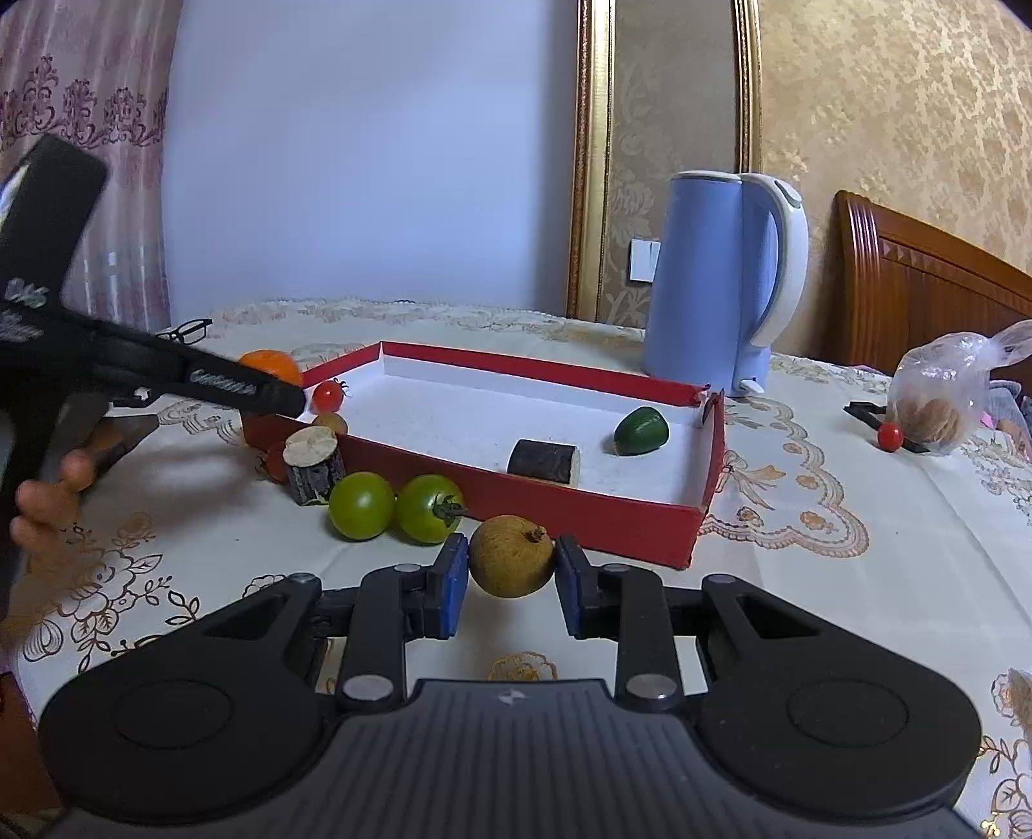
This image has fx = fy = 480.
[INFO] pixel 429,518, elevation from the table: 18mm
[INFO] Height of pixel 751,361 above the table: 39mm
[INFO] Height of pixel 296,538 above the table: 0mm
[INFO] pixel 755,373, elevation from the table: 26mm
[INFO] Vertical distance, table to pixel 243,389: 91mm
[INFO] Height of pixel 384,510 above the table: 18mm
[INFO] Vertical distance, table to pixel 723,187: 210mm
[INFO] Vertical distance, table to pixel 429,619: 76mm
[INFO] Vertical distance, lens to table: 151mm
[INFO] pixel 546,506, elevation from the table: 22mm
